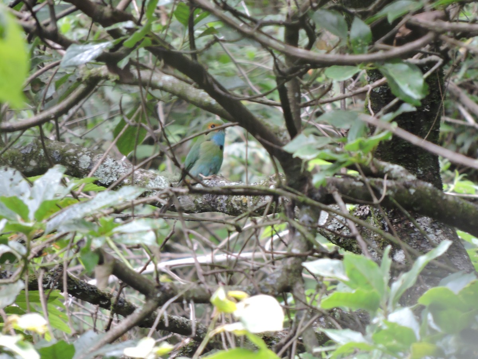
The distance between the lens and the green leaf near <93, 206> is 0.973 m.
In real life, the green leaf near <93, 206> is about 0.160 m long.
